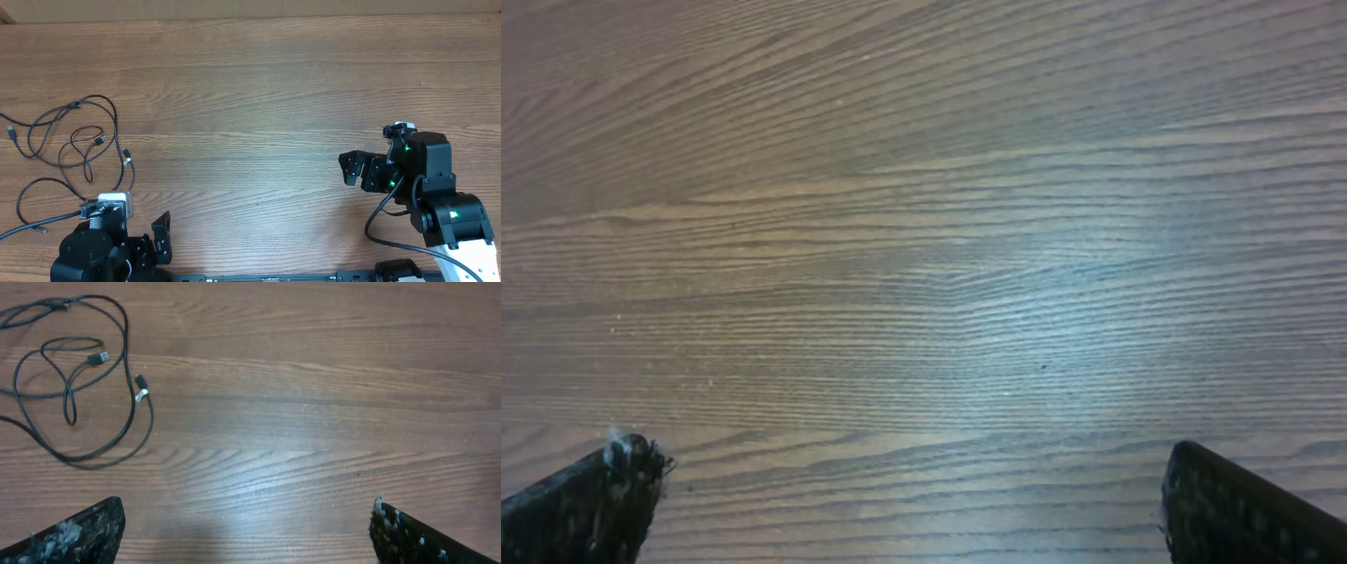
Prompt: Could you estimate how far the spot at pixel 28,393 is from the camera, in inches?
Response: ~14.8 inches.

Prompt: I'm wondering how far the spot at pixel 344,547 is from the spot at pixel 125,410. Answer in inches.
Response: ~14.8 inches.

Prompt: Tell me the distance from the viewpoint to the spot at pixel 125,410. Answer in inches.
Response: ~15.2 inches.

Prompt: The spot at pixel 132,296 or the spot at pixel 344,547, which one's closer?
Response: The spot at pixel 344,547.

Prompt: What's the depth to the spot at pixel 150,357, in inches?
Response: ~16.7 inches.

